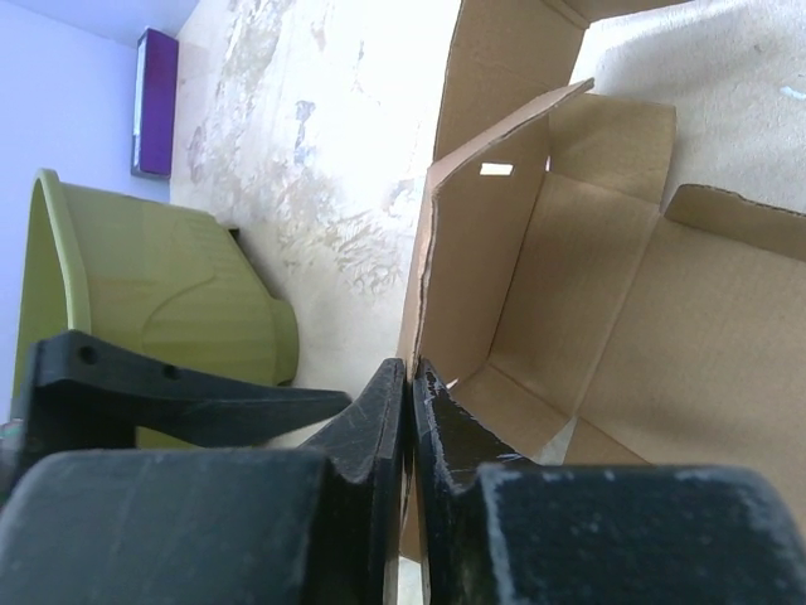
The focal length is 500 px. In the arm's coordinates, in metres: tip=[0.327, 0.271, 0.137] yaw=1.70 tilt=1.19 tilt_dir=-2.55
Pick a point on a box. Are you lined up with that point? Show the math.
Box: at (611, 327)
Going straight down, the gripper lands at: (599, 366)
Error right in the image ~ 0.006 m
Error up in the image ~ 0.018 m
Image right, in the arm's axes = (cos(yaw), sin(yaw)) = (cos(1.70), sin(1.70)) = (-0.129, 0.992)
Image up, in the arm's axes = (-sin(yaw), cos(yaw)) = (-0.992, -0.129)
Move = error right * image right + error up * image up = 0.006 * (-0.129, 0.992) + 0.018 * (-0.992, -0.129) = (-0.019, 0.004) m
Goal = tip + move = (0.327, 0.271) + (-0.019, 0.004) = (0.308, 0.275) m
Distance to move = sqrt((-0.019)**2 + 0.004**2) = 0.019 m
Lined up (within 0.02 m)? 0.019 < 0.02, so yes
